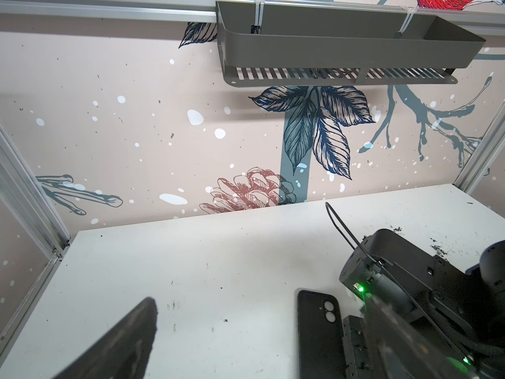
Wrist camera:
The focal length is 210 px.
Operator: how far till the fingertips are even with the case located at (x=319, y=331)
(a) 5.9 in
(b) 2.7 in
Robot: a
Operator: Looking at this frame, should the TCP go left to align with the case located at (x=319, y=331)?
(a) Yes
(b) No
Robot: b
